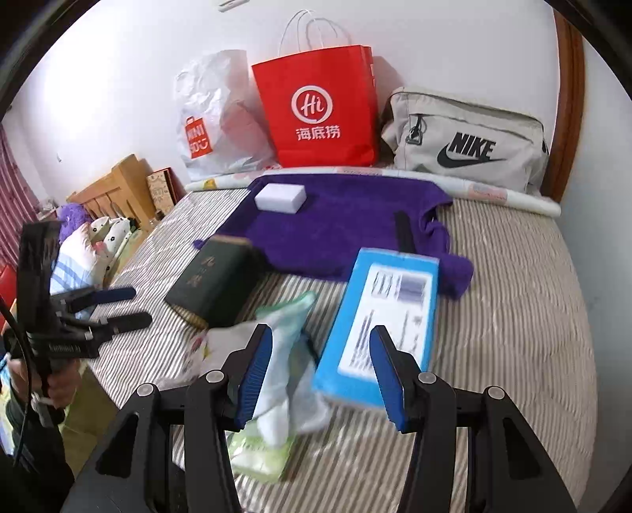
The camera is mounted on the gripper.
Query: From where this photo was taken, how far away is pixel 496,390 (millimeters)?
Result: 62 mm
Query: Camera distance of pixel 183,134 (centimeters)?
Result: 47.6 cm
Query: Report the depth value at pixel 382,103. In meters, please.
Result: 0.458 m
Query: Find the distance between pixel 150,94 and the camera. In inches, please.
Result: 20.4 in
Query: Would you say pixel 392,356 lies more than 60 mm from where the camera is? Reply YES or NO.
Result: YES
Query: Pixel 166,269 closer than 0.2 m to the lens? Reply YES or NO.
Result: NO
